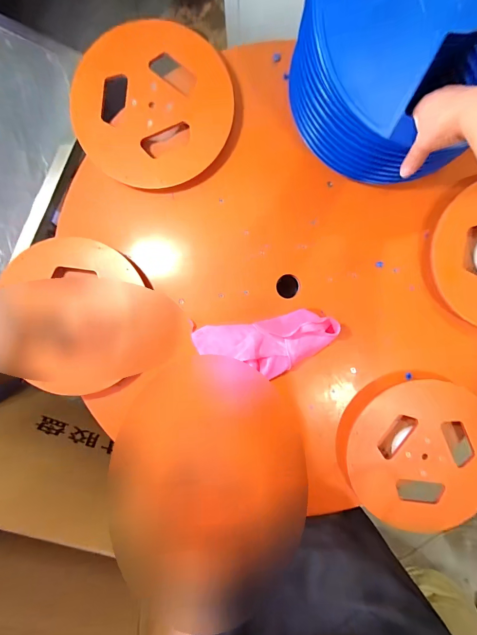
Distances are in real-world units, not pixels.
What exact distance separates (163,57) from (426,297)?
2.037 feet

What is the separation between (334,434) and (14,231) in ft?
2.41

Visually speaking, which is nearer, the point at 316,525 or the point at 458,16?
the point at 458,16

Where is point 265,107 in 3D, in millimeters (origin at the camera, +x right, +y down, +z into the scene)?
(47, -375, 605)

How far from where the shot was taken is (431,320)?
0.62 metres

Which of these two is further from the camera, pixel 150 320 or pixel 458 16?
pixel 150 320

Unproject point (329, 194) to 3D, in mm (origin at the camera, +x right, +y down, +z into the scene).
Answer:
(165, -222, 615)

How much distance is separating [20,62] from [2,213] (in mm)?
284

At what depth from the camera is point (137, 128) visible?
57.7 centimetres

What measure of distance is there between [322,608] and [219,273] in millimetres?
549

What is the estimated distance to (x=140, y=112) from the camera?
1.888 feet

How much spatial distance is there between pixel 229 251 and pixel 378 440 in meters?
0.43

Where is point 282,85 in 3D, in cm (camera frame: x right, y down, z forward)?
(7.8, -41.0, 60.1)

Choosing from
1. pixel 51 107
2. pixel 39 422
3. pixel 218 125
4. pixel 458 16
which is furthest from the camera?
pixel 39 422

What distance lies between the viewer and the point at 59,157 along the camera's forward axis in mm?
663

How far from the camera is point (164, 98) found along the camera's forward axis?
57.7cm

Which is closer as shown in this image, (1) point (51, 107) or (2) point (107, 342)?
(2) point (107, 342)

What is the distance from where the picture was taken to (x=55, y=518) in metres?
0.76

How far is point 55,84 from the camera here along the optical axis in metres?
0.65

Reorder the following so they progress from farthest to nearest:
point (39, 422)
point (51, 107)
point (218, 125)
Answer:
point (39, 422) > point (51, 107) > point (218, 125)

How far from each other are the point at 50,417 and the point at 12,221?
502mm

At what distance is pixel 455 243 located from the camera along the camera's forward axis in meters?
0.59

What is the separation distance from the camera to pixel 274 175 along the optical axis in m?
0.61
